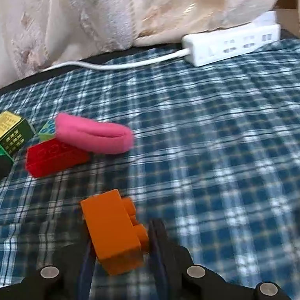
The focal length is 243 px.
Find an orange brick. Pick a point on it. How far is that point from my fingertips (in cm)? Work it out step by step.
Where the fingertips would meet: at (127, 229), depth ≈ 12.9 cm
Orange brick: at (116, 233), depth ≈ 9.9 cm
Forward = object depth - fingertip depth = 9.9 - 12.9 = -3.0 cm
Right of the fingertips ≈ -0.5 cm
Down from the fingertips ≈ -0.7 cm
Distance = √(forward² + right² + down²) = √((-3.0)² + (-0.5)² + (-0.7)²) = 3.1 cm
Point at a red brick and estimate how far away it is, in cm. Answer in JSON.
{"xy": [55, 157], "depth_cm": 22.7}
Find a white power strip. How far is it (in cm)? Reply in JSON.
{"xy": [232, 43], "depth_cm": 30.9}
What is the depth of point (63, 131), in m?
0.213
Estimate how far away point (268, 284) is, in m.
0.063
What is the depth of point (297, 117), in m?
0.210
